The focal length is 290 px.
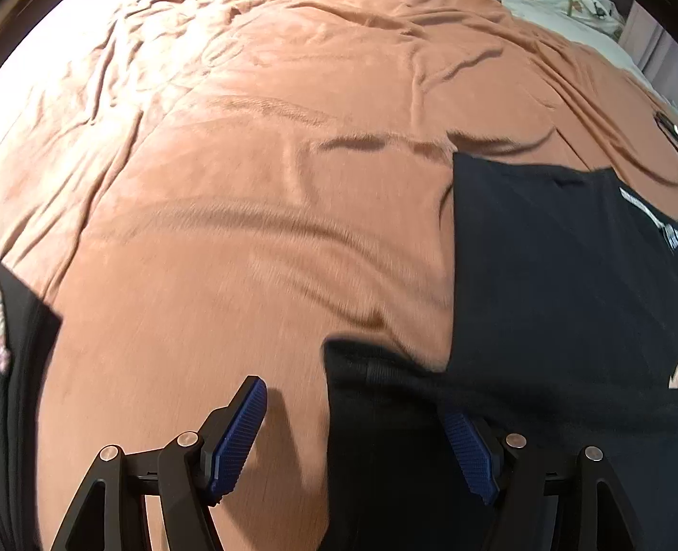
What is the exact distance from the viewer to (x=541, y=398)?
104mm

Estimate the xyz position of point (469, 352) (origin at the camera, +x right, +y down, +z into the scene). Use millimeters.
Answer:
(58, 33, 118)

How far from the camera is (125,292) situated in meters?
0.14

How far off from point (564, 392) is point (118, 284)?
259 mm

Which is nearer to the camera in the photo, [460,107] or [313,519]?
[313,519]

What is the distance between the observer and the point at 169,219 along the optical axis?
0.16m

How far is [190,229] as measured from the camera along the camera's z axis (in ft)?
0.52

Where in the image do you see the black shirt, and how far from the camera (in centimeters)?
[560,266], 13.5 centimeters

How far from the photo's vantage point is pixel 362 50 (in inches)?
9.63

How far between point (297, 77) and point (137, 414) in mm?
286

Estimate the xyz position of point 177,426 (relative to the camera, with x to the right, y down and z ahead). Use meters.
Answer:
(-0.080, 0.071, 0.113)

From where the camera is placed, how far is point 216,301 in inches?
5.45

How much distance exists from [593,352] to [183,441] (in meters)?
0.19

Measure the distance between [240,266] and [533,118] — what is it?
281 millimetres

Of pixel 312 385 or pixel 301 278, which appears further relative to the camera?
pixel 301 278

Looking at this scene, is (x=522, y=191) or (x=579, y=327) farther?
(x=522, y=191)

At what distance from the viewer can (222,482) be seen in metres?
0.06

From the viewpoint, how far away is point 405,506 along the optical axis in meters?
0.09
